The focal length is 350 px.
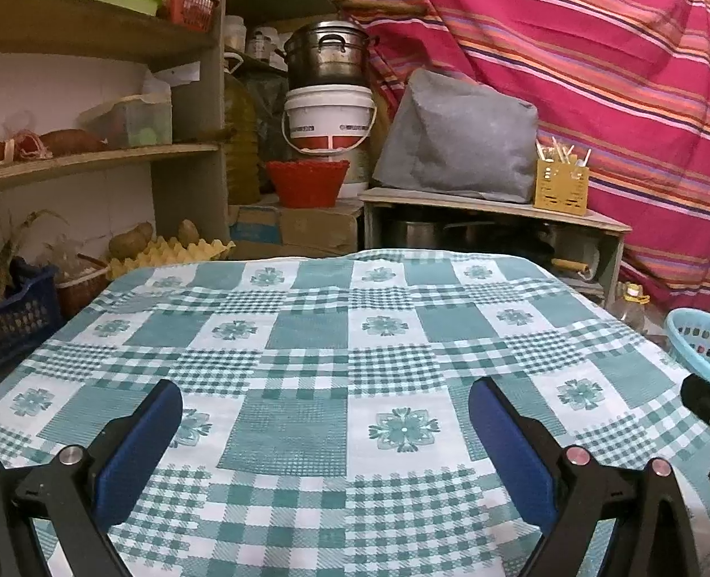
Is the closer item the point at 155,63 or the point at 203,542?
the point at 203,542

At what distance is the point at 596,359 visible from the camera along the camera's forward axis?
288mm

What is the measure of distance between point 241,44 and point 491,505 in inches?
52.80

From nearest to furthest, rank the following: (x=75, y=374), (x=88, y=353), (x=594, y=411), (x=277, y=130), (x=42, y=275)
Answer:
(x=594, y=411)
(x=75, y=374)
(x=88, y=353)
(x=42, y=275)
(x=277, y=130)

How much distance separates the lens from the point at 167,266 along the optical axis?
0.53 meters

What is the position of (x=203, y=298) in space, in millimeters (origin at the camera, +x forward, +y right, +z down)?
(432, -198, 14)

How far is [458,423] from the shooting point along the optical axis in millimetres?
230

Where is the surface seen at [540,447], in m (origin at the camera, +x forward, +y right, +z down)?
(0.072, 0.047, 0.039)

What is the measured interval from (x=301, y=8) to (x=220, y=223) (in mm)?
919

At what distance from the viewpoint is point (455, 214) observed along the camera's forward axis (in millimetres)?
1033

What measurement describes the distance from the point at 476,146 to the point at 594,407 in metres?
0.81

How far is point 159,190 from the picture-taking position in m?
0.88

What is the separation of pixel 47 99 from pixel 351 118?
0.87m

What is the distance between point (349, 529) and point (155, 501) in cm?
11.2

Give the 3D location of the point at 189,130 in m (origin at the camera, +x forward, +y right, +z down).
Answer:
(0.784, -0.429, -0.421)

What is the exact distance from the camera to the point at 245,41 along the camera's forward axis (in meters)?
1.01

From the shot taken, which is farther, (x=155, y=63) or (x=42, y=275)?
(x=155, y=63)

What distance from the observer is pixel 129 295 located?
0.43 metres

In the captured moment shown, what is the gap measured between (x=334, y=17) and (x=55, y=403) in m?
1.48

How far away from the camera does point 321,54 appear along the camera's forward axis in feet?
3.00

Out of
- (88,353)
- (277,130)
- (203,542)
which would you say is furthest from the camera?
(277,130)

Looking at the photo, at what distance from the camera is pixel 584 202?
2.523ft

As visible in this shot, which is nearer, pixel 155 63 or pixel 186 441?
pixel 186 441
